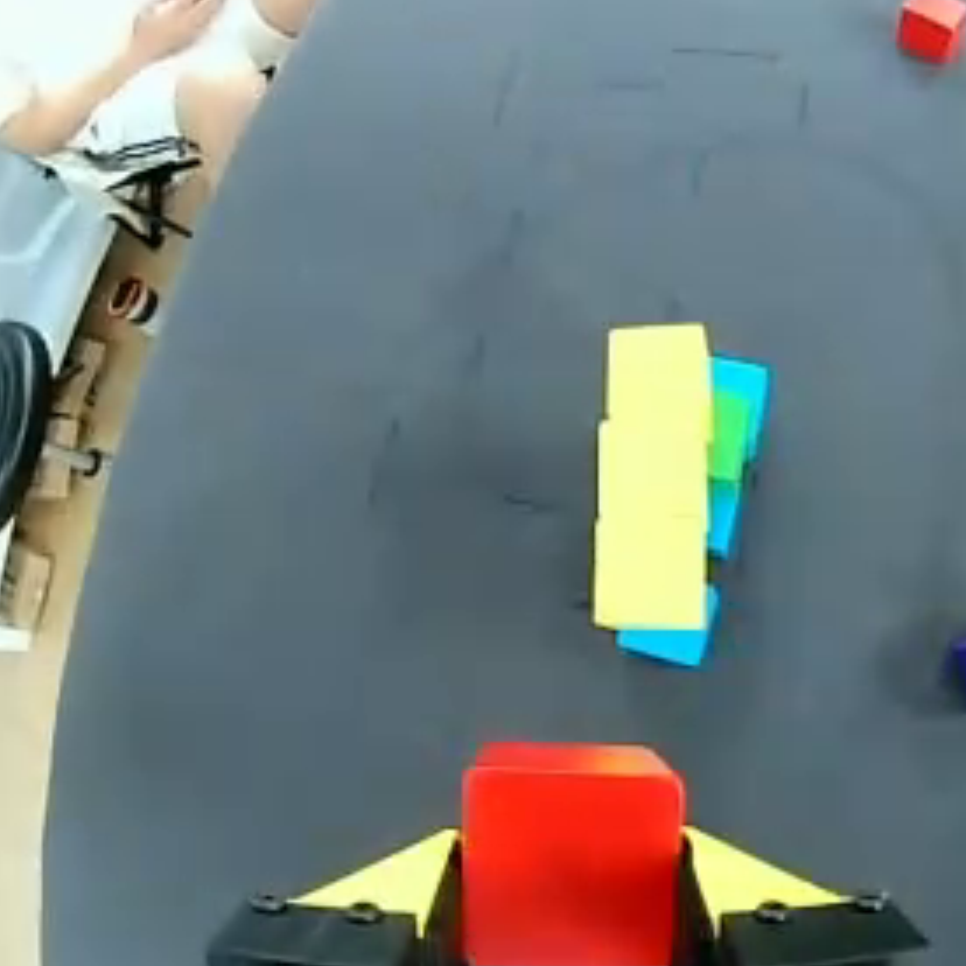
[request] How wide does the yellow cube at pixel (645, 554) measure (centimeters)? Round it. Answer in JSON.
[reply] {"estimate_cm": 3}
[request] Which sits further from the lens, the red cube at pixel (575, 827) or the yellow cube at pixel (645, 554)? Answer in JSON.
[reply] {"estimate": "yellow cube"}
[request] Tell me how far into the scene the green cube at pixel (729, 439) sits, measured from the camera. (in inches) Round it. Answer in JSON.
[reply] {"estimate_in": 10}
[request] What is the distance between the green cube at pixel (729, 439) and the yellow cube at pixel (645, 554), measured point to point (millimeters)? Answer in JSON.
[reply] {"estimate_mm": 60}
